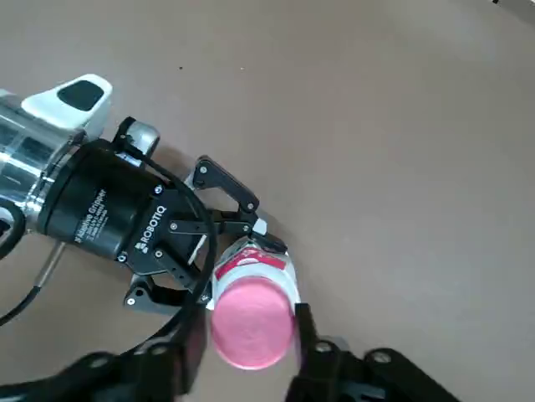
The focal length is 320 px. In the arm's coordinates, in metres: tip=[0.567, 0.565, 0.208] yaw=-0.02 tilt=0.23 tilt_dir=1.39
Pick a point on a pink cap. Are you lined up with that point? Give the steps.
Pink cap: at (252, 325)
Going straight down, the gripper lands at: (250, 316)
Error right in the image: about 0.001 m
Error up in the image: about -0.004 m
Image right, in the arm's axes = (cos(yaw), sin(yaw)) = (cos(-0.02), sin(-0.02)) = (1.000, -0.020)
Image up, in the arm's axes = (-sin(yaw), cos(yaw)) = (0.020, 1.000)
Move = error right * image right + error up * image up = 0.001 * (1.000, -0.020) + (-0.004) * (0.020, 1.000) = (0.001, -0.004) m
Target = tip + move = (0.567, 0.565) + (0.001, -0.004) = (0.568, 0.561) m
Distance to move = sqrt(0.001^2 + (-0.004)^2) = 0.004 m
Lined up (within 0.02 m)? 0.004 < 0.02, so yes
